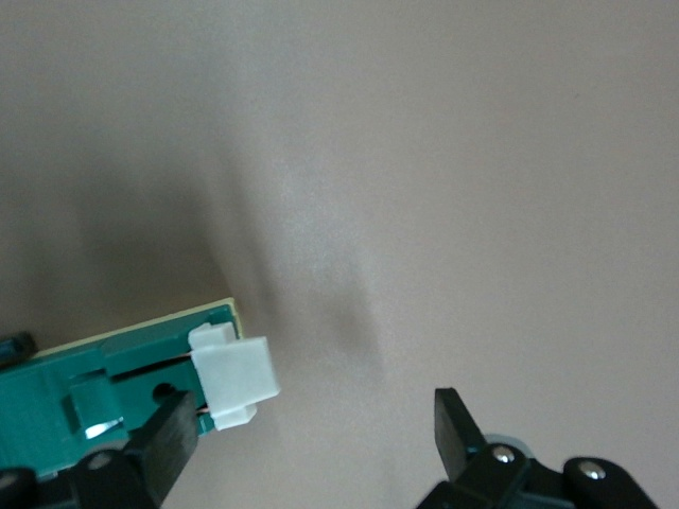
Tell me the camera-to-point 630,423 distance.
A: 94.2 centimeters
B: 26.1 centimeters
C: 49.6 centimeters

B

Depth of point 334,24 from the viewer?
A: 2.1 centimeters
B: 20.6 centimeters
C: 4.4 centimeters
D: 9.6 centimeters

B

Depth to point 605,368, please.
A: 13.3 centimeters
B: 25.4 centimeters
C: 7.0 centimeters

B

